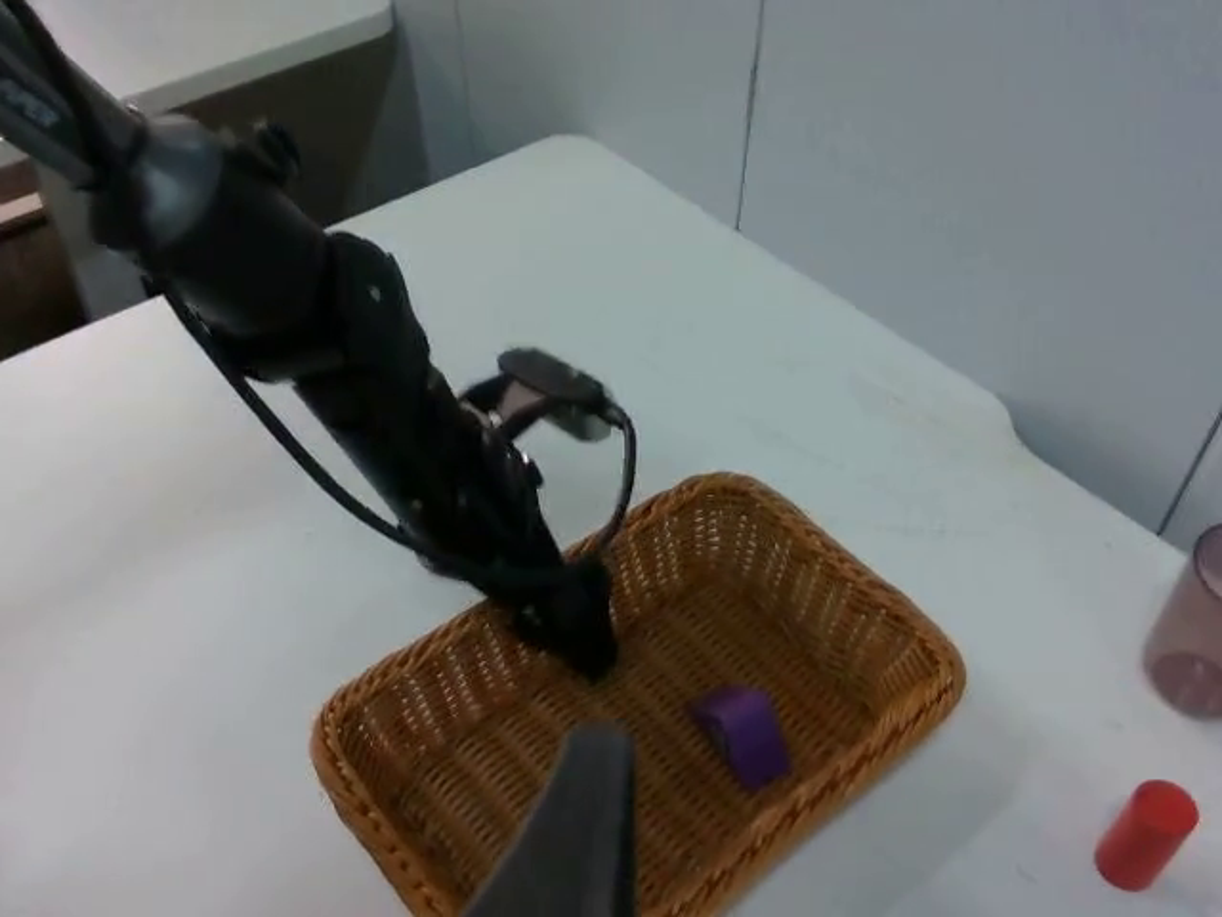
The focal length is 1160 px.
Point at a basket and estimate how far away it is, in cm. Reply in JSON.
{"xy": [917, 648], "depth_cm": 61.1}
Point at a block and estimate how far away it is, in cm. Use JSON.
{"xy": [739, 732], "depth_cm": 60.1}
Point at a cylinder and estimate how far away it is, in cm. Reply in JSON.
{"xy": [1146, 835], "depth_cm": 55.0}
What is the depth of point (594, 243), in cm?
97.3
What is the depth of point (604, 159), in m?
1.070
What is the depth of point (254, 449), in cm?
78.8
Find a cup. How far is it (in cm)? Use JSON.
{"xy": [1186, 619], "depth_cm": 62.4}
